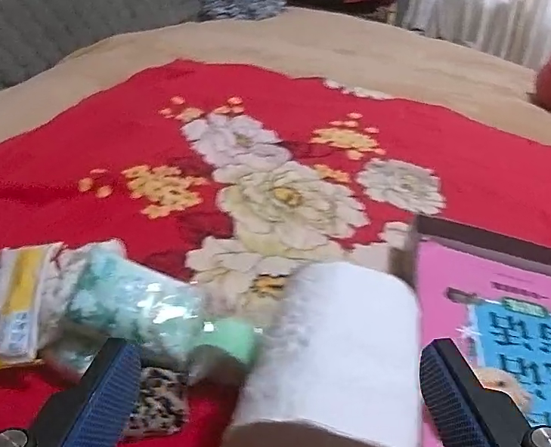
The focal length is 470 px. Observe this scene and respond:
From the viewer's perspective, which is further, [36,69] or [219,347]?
[36,69]

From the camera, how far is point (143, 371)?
247 mm

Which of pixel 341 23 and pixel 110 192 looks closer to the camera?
pixel 110 192

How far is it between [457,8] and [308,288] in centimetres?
284.7

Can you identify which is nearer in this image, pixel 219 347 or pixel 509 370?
pixel 219 347

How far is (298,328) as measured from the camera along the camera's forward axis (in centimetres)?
22.4

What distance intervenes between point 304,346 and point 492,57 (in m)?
1.723

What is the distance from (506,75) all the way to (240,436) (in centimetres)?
149.0

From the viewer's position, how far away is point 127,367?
11.3cm

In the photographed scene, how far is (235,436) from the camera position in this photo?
0.185m

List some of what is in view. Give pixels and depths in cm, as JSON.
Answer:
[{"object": "toilet roll", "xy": [338, 392], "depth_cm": 18.8}, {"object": "green pack", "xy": [156, 316], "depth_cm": 25.5}, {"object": "pink box", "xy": [534, 354], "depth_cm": 31.4}]

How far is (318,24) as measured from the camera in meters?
1.474

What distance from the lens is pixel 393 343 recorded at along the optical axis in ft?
0.742

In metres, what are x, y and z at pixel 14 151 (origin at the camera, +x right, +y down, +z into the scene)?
(-0.292, -0.080, 0.460)

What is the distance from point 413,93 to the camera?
892 mm

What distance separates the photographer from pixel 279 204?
0.464 metres

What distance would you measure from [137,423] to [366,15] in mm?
2010

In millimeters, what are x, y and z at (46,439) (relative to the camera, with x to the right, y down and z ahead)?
(-46, 43, 77)
